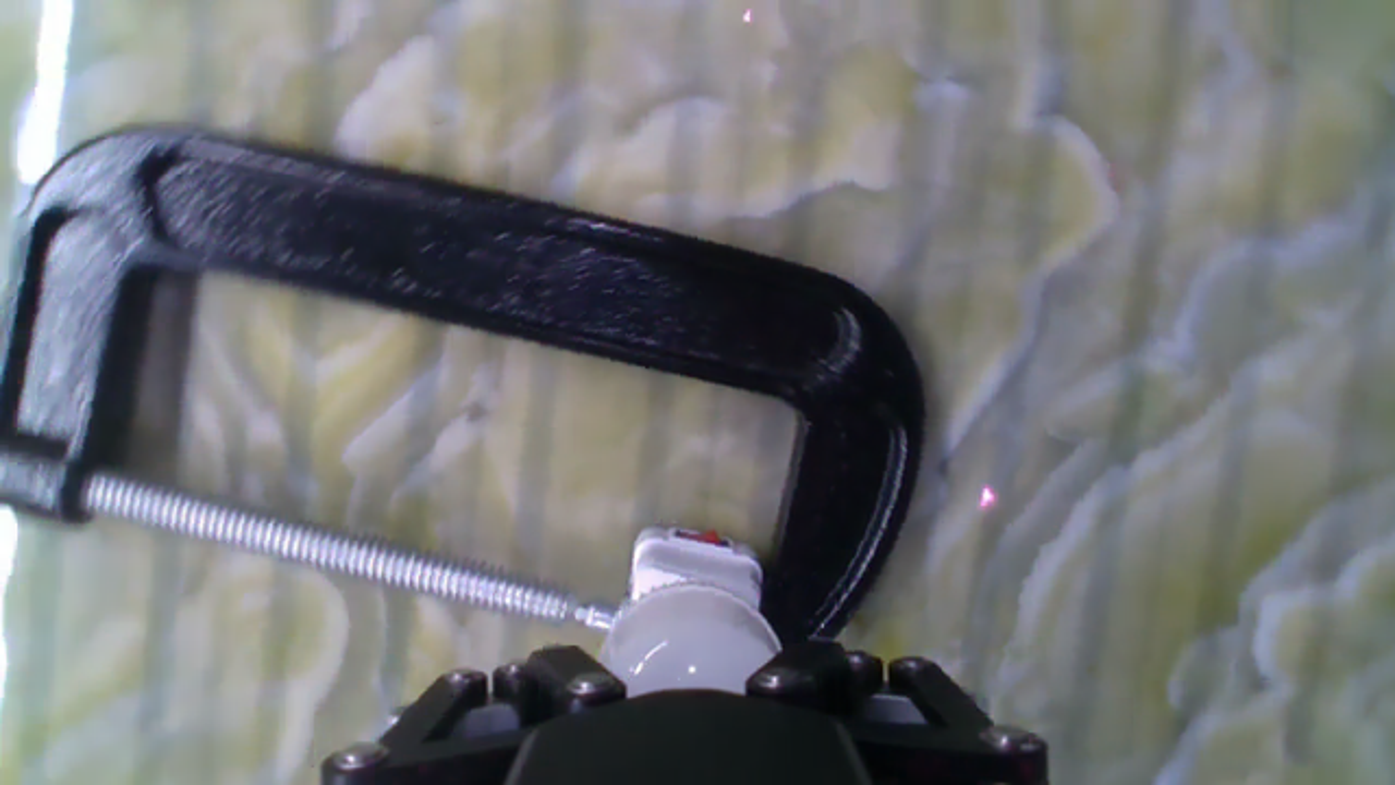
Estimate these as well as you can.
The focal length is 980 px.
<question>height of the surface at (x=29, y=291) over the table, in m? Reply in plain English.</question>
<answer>Its height is 0.017 m.</answer>
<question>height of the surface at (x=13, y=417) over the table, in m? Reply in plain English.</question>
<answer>Its height is 0.018 m.</answer>
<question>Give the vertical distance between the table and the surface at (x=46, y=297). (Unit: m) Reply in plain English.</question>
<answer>It's 0.017 m up.</answer>
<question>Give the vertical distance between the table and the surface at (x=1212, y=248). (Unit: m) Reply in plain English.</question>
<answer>It's 0.000 m up.</answer>
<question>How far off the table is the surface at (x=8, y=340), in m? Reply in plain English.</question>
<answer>It's 0.020 m up.</answer>
